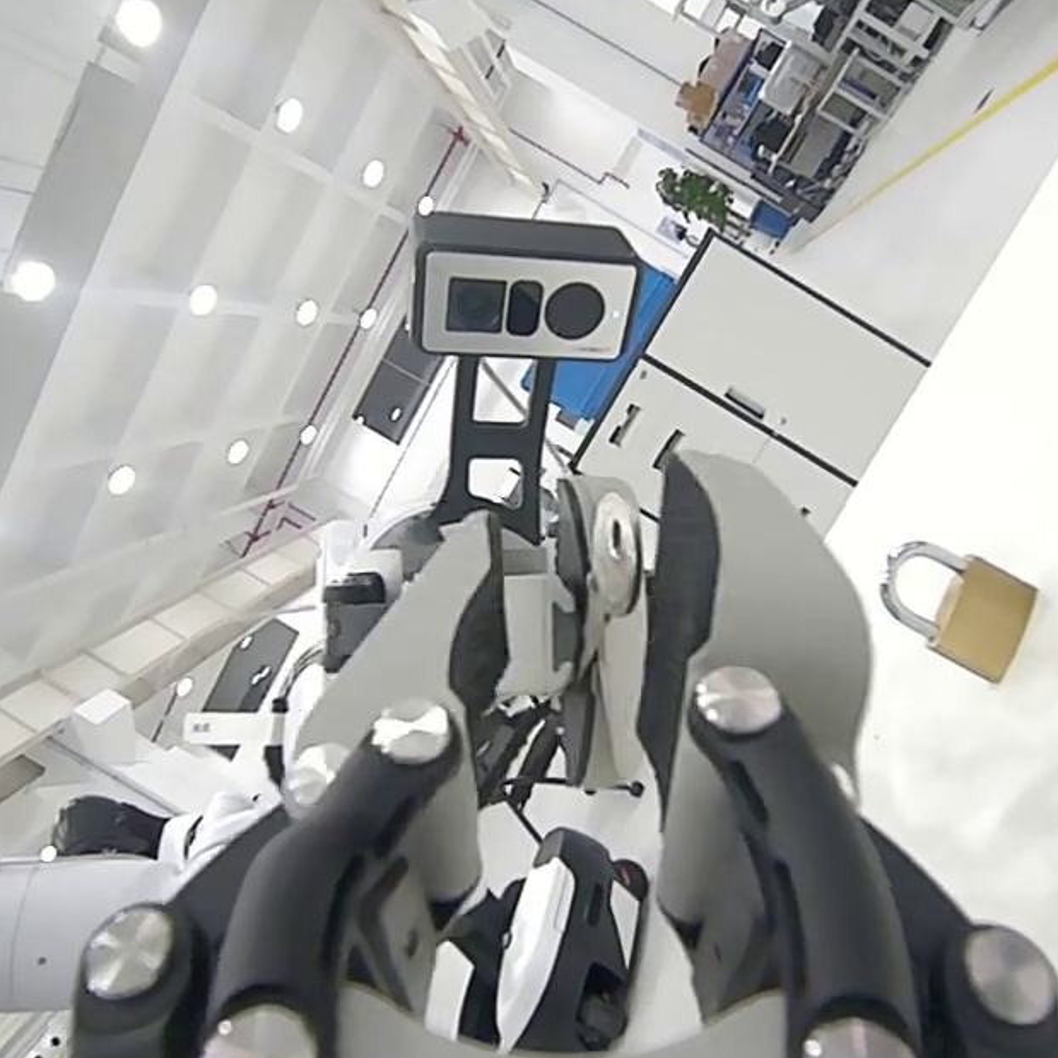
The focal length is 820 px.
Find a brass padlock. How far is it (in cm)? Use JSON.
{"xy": [985, 612], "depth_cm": 33.2}
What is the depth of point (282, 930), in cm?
6.6
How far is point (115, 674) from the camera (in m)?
5.502
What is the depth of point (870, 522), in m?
0.548
